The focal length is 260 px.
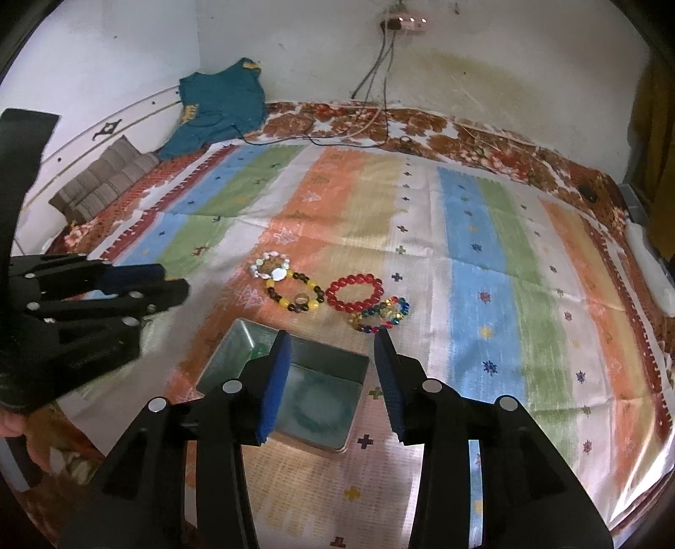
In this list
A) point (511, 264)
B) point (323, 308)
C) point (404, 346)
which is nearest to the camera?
point (404, 346)

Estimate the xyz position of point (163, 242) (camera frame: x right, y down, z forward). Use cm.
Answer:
(-33.8, -6.6, 42.5)

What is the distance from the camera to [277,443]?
0.22 meters

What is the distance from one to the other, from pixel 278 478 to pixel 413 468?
0.13 m

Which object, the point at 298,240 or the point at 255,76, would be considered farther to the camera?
the point at 255,76

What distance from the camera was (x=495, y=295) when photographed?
35.0cm

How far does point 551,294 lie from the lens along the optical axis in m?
0.35

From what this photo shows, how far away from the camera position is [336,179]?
0.56 meters

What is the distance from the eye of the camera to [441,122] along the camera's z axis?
0.79m

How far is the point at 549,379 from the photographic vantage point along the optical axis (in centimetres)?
25.1

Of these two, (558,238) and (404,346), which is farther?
(558,238)

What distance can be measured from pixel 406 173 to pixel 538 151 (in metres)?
0.68

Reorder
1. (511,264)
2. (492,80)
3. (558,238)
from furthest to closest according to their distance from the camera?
1. (492,80)
2. (558,238)
3. (511,264)

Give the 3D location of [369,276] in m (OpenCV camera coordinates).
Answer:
(0.048, 0.001, 0.371)

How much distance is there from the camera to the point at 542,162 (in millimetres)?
674

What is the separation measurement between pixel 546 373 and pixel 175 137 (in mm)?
1220

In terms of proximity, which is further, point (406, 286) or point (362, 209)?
point (362, 209)

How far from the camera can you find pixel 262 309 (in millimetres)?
334

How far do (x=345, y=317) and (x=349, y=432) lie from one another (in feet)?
0.56

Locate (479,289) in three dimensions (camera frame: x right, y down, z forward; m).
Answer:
(0.220, 0.021, 0.357)

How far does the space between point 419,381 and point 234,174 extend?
66.2cm

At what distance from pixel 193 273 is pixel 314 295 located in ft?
0.66

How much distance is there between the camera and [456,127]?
0.77 meters
